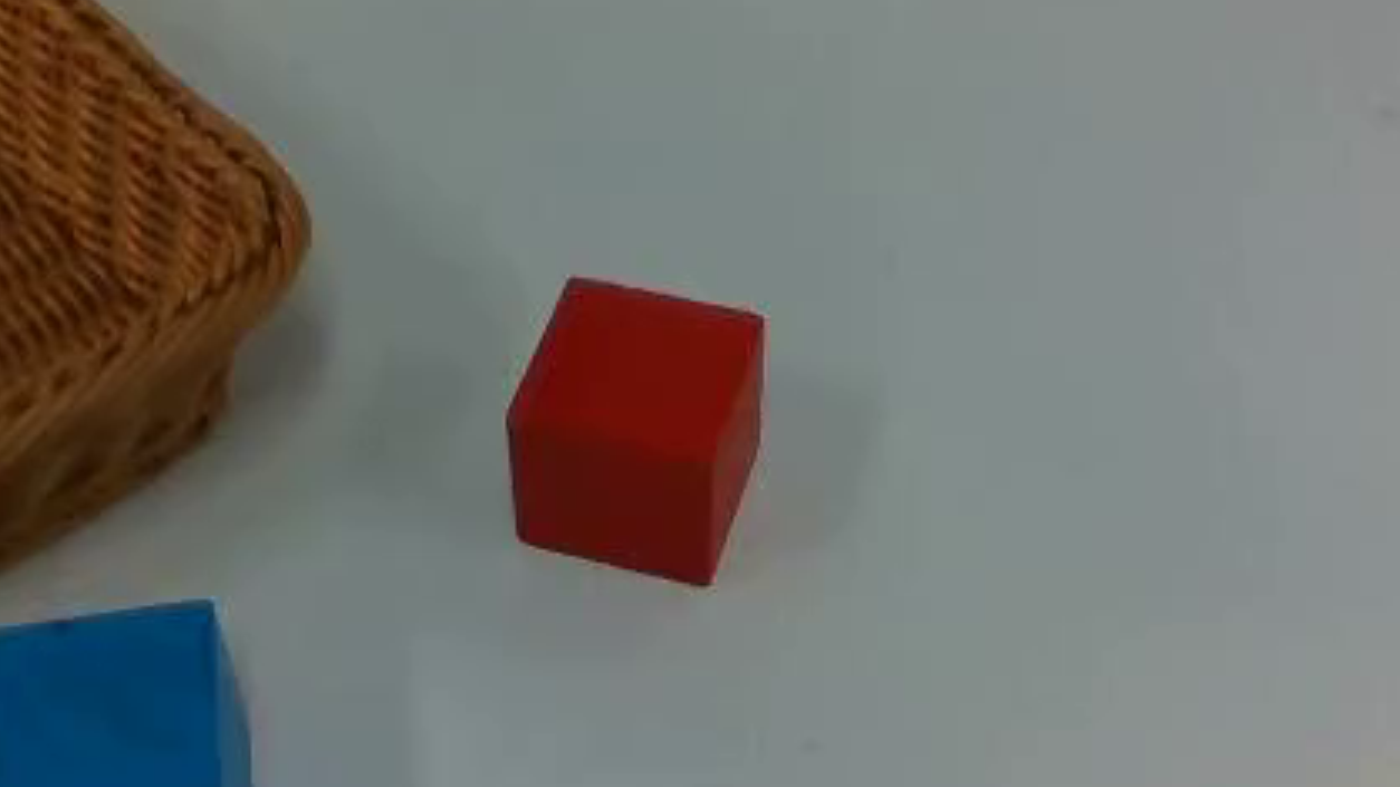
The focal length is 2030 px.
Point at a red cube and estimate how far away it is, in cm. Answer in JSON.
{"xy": [638, 426], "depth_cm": 46.1}
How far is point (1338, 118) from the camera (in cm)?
60.1
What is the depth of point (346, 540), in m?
0.504
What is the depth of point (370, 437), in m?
0.527
